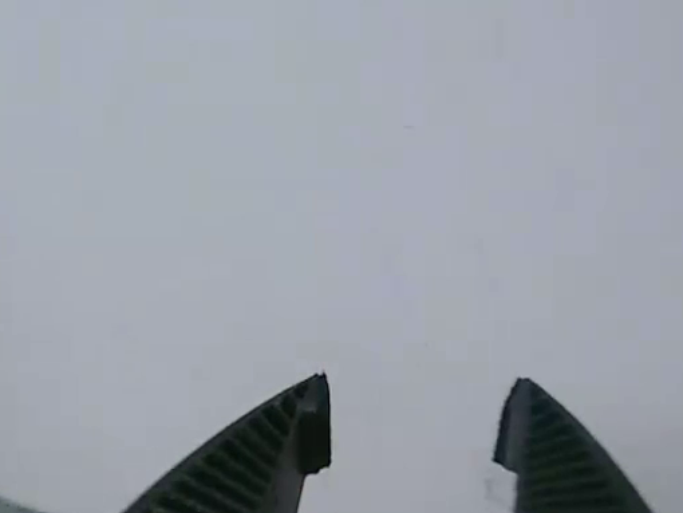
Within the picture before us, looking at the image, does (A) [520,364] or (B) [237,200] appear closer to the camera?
(A) [520,364]

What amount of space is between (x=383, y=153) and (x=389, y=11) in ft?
0.207

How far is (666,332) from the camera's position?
0.266 m

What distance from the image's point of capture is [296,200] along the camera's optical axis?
1.067 ft

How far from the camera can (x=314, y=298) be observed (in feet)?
1.111

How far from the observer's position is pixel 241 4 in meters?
0.306

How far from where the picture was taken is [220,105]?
32.8cm

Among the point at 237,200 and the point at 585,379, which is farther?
the point at 237,200

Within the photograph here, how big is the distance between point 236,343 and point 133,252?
86 millimetres

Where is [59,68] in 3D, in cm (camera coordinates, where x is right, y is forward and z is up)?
(-16.2, 36.4, 10.8)

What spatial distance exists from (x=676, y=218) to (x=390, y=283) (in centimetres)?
13.7

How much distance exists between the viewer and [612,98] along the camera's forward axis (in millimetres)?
248

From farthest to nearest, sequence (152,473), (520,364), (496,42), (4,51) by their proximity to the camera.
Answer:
1. (152,473)
2. (4,51)
3. (520,364)
4. (496,42)

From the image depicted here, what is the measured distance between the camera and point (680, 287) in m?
0.258

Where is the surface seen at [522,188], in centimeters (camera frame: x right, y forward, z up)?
(8.3, 27.3, 3.1)

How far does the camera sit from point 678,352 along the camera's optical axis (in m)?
0.266

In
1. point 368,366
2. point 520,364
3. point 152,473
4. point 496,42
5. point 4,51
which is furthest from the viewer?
point 152,473

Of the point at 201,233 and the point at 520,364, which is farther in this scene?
the point at 201,233

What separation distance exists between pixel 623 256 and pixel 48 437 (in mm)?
437

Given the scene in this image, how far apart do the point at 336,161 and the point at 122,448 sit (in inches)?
11.02

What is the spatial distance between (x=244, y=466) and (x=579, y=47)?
0.223 metres

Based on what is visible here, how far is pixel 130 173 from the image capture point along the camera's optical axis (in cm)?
36.6

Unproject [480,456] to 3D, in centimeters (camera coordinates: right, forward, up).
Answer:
(7.6, 32.4, -10.9)
